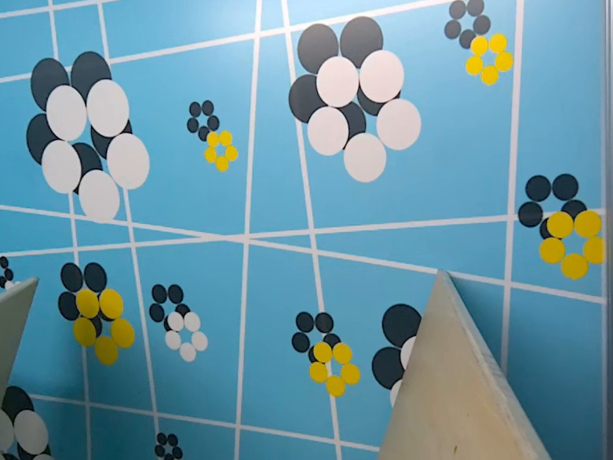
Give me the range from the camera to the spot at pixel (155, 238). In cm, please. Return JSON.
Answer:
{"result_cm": 57.1}
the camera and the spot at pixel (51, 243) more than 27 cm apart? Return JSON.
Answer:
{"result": true}
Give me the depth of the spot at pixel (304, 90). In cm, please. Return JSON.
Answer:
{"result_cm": 48.8}
